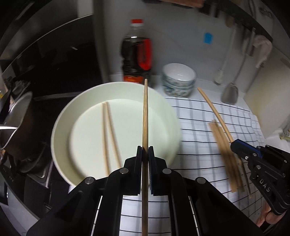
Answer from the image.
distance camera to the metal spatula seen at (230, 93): 348 mm.
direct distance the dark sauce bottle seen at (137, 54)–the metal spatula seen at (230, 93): 386 mm.
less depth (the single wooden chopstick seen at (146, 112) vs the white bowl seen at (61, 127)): The single wooden chopstick.
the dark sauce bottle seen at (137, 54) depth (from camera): 274 mm.
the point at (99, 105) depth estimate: 318 mm.
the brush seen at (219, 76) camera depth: 376 mm.
